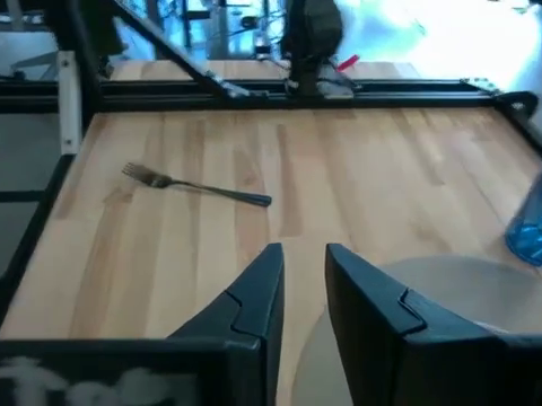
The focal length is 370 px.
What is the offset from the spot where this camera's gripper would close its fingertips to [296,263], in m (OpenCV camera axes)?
(0.017, 0.052, 0.321)

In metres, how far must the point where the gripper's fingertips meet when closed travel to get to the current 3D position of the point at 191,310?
0.31

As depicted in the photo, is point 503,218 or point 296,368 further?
point 503,218

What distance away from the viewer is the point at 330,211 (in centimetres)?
48.7

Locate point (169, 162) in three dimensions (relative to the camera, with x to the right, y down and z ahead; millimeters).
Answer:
(-148, -59, 543)

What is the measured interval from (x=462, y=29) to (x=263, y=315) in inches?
148.83

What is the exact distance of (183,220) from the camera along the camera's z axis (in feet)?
1.54

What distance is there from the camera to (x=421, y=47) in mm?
2837

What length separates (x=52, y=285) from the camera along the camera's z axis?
0.40 metres

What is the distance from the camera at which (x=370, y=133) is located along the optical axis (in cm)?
61.3

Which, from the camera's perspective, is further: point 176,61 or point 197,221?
point 176,61

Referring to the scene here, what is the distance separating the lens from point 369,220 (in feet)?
1.57

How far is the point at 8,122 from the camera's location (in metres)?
0.61

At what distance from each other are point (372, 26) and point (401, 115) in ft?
9.35

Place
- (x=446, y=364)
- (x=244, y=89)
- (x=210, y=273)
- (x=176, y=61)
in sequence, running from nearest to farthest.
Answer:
(x=446, y=364), (x=210, y=273), (x=176, y=61), (x=244, y=89)

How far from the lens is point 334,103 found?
65.3 cm

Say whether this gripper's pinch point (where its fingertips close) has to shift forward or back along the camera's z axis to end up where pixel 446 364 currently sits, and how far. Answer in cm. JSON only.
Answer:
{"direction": "back", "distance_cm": 5.8}

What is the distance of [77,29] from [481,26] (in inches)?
144.45

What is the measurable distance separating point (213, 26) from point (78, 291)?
275.6 cm

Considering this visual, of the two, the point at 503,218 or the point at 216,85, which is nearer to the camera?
the point at 503,218

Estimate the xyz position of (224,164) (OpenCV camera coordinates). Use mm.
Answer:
(-69, -57, 545)

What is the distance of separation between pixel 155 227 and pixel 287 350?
0.22 m

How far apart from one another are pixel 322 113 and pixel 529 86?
259.7cm

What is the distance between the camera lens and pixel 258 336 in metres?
0.06

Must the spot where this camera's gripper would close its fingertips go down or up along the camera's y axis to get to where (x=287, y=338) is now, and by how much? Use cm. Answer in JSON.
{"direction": "down", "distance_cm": 11.7}

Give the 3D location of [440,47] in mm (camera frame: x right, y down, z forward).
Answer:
(1334, -1218, 2844)

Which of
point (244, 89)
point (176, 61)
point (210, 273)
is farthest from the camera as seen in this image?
point (244, 89)
